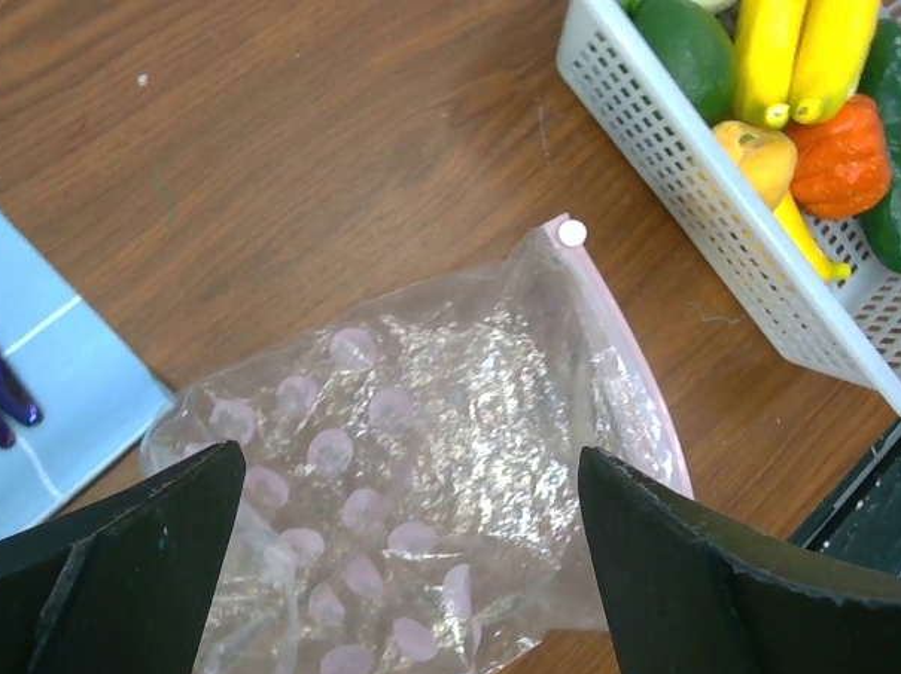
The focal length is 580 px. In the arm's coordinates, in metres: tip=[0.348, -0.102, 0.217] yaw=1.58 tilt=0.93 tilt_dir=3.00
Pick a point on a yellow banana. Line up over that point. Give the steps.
Yellow banana: pixel (839, 26)
Going straight down, the gripper lands at: (354, 426)
Error right in the picture ≈ 0.276 m
Error up in the picture ≈ 0.238 m
Picture right, in the arm's axes = (cos(yaw), sin(yaw)) = (cos(1.58), sin(1.58)) = (-0.009, 1.000)
Picture up, in the arm's axes = (-sin(yaw), cos(yaw)) = (-1.000, -0.009)
Move = error right · picture right + error up · picture up = 0.276 · (-0.009, 1.000) + 0.238 · (-1.000, -0.009) = (-0.240, 0.274) m
Goal = tip + move = (0.348, -0.102) + (-0.240, 0.274) = (0.108, 0.172) m
Length of the move = √((-0.240)² + 0.274²) = 0.364 m
Lined up to begin with (within 0.02 m)? 0.364 ≥ 0.02, so no
